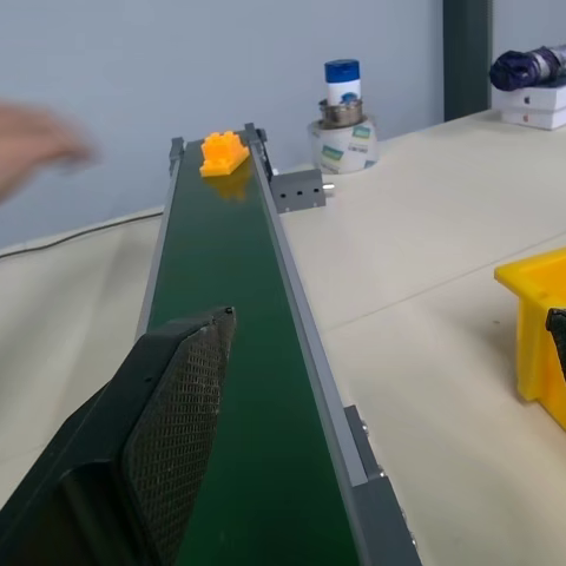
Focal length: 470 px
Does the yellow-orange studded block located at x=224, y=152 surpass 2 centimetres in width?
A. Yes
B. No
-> A. Yes
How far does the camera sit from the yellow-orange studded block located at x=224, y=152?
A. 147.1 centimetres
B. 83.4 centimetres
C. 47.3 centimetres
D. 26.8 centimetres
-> C. 47.3 centimetres
